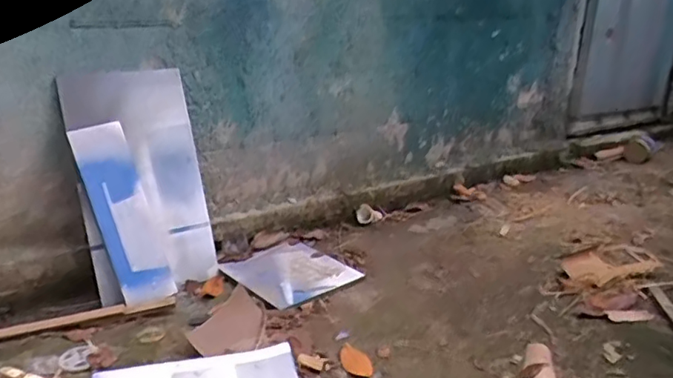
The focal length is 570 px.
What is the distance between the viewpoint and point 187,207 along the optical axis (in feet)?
5.445

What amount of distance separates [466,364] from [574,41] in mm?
1500

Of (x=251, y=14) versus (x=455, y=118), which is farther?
(x=455, y=118)

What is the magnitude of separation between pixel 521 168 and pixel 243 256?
1.317 meters

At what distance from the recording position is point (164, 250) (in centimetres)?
164.0

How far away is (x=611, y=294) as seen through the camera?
1578 mm

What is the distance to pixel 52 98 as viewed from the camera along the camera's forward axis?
1.522 metres

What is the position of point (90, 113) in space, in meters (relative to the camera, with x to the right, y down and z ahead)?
(-0.673, -0.206, 1.564)

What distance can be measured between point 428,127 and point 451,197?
296 mm

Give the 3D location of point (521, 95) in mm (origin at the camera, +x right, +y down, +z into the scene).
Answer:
(776, -390, 2397)

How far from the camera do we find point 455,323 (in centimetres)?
148.4

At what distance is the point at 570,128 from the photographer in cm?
264.9

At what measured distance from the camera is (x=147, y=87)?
1.606 metres

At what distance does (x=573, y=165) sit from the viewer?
2598mm

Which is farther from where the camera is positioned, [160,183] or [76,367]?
[160,183]

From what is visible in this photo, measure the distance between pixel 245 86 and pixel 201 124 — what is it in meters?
0.183

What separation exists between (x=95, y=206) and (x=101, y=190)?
48 mm

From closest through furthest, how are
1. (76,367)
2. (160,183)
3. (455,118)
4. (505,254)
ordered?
(76,367) → (160,183) → (505,254) → (455,118)

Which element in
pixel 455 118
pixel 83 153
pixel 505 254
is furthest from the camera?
pixel 455 118

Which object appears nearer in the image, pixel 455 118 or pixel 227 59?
pixel 227 59

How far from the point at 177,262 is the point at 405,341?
0.691 meters

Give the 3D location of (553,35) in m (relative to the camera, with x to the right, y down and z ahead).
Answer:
(0.844, -0.596, 2.224)

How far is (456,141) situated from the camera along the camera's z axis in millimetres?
2385
